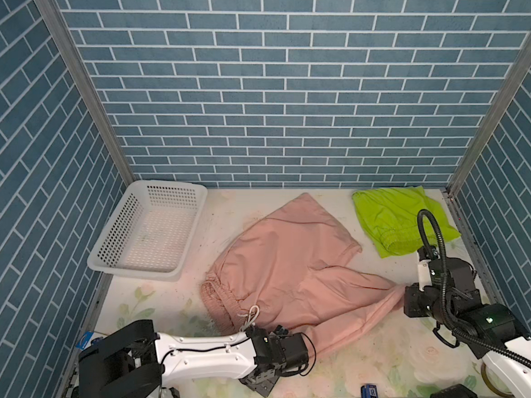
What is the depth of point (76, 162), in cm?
93.6
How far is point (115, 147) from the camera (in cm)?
111.4
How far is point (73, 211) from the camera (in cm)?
91.6
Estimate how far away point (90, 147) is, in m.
1.016
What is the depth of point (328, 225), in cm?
111.4
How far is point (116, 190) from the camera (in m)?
1.172
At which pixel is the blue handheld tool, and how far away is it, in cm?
(370, 395), 76.6 cm
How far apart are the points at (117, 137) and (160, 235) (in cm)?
35.6
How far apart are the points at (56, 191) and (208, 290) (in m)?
0.467
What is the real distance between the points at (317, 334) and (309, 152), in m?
0.618
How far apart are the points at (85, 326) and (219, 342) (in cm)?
64.5
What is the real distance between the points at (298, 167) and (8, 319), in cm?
90.7
